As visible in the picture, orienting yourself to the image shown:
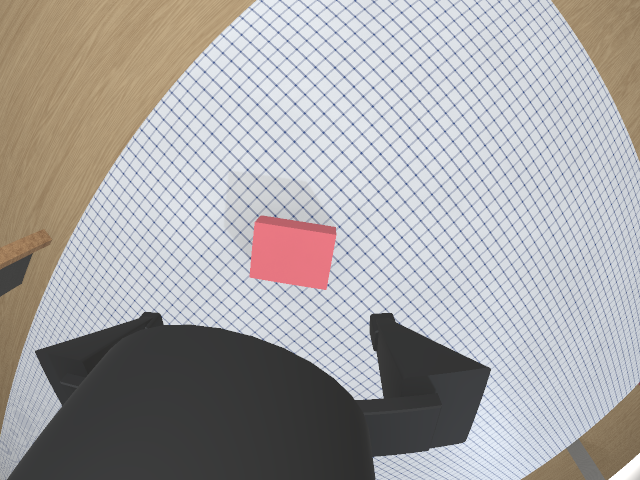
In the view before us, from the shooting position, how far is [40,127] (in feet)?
3.606

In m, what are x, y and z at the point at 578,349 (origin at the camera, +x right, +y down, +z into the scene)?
(0.292, 0.124, 0.277)

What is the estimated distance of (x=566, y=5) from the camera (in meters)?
0.886

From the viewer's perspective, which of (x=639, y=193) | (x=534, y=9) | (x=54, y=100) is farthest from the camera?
(x=54, y=100)

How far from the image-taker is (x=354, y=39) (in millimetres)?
204

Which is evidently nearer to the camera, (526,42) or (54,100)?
(526,42)

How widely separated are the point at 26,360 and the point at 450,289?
0.540 meters

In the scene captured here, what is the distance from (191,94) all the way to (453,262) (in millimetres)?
242

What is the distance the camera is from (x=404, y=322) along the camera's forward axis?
26.7 cm

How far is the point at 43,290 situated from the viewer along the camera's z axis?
1351 mm

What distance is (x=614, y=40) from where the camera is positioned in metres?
0.901

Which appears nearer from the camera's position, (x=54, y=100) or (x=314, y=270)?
(x=314, y=270)

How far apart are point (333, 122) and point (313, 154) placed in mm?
27

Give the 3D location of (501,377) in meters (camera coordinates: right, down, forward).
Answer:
(0.189, 0.143, 0.286)

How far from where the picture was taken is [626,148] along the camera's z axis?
213 mm

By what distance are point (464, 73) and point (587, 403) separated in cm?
44.5

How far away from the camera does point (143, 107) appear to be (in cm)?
108.7
